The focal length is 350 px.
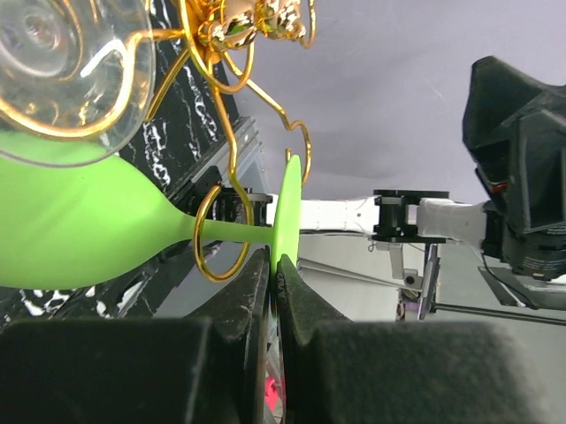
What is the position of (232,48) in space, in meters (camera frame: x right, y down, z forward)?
(-0.022, -0.082, 0.170)

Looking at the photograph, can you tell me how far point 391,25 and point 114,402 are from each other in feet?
2.199

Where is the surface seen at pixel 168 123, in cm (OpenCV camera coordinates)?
(-17.5, -14.7, 55.8)

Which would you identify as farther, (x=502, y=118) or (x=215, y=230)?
(x=502, y=118)

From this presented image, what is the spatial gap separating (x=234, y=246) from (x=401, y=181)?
39.4 cm

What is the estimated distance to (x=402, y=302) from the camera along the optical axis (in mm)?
2866

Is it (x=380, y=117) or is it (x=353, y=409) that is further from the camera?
(x=380, y=117)

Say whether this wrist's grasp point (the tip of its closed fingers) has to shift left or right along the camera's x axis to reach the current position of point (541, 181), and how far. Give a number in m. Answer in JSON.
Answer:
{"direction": "right", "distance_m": 0.161}

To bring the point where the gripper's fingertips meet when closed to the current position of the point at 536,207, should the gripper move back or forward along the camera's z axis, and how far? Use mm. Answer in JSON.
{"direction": "forward", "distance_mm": 67}

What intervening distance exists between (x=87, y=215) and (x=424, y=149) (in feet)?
2.248

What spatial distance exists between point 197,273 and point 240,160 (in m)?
0.266

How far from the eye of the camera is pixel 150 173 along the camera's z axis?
52.7 cm

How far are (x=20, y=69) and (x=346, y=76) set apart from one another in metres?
0.646

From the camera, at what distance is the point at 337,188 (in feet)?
2.752

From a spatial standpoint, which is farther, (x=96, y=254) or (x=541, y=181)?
(x=541, y=181)

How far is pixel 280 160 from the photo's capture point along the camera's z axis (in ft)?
2.789

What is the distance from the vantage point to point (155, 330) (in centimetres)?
3.3

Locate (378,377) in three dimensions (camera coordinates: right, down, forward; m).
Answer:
(0.009, 0.014, 0.030)

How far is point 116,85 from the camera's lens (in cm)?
10.5

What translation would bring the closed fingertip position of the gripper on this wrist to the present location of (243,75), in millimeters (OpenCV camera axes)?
(-17, -99, 50)

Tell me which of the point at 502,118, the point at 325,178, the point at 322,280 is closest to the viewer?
the point at 502,118

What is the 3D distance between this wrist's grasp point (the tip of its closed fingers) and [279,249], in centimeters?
1.8

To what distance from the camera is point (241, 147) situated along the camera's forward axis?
76.5 cm

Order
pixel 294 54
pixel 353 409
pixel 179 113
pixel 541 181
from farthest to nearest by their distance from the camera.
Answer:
1. pixel 294 54
2. pixel 179 113
3. pixel 541 181
4. pixel 353 409

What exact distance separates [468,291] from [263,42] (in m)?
3.215

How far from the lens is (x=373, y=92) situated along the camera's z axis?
65.5 cm

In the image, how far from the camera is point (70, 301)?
0.418 meters
